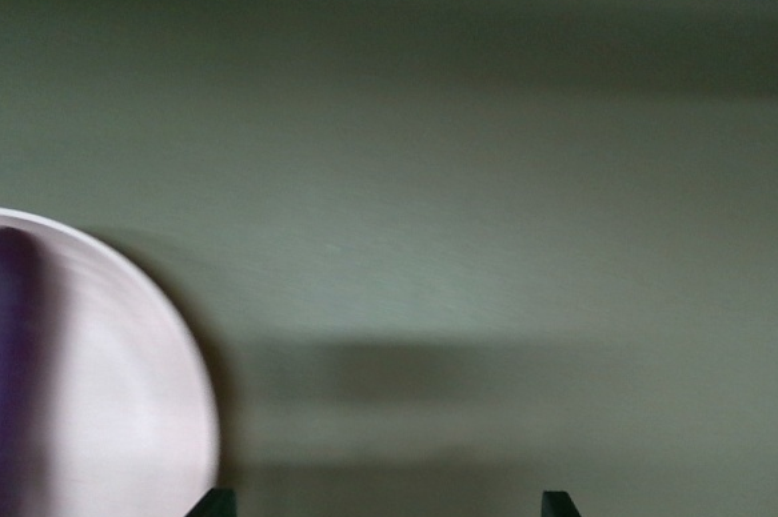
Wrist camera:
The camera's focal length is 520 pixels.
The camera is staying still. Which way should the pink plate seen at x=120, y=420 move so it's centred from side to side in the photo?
right
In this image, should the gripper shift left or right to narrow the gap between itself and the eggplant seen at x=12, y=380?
left
